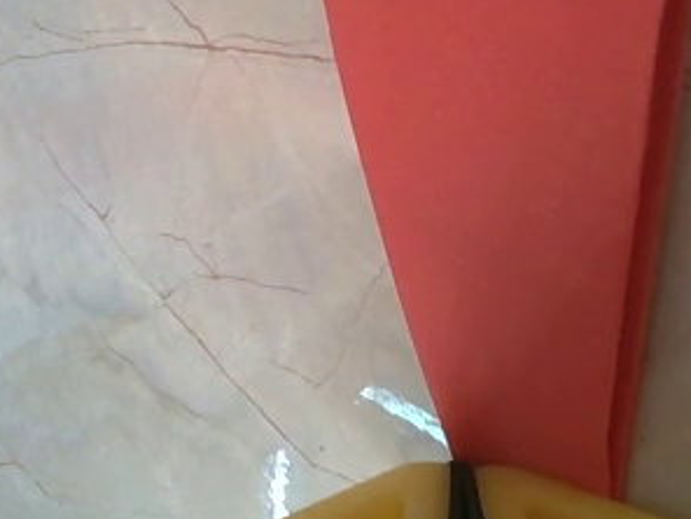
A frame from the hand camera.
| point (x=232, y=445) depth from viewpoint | 12.8 centimetres. |
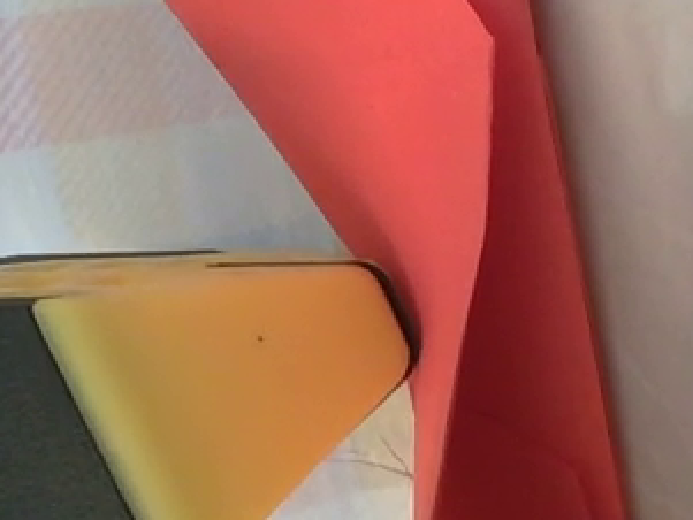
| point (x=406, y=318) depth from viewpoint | 11.2 centimetres. |
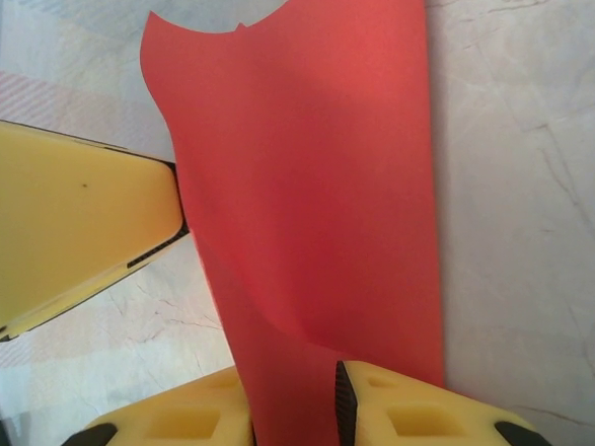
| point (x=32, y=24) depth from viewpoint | 35.9 centimetres. |
